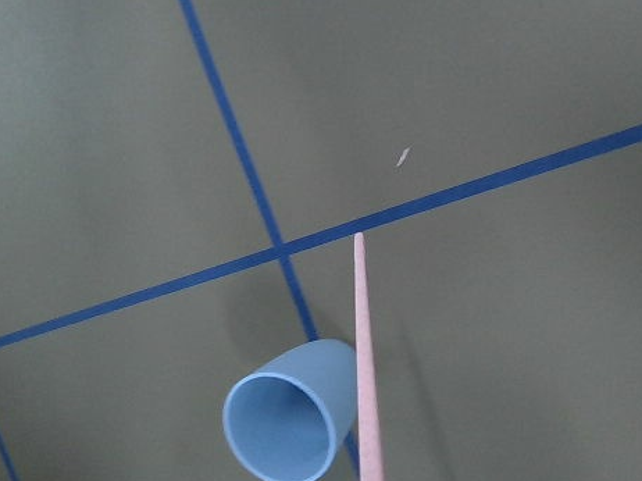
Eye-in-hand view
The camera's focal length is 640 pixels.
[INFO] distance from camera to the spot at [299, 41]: 19 inches
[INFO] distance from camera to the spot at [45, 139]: 23 inches
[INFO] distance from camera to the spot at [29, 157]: 23 inches
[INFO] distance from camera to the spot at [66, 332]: 24 inches
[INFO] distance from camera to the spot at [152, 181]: 21 inches
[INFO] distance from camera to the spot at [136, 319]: 23 inches
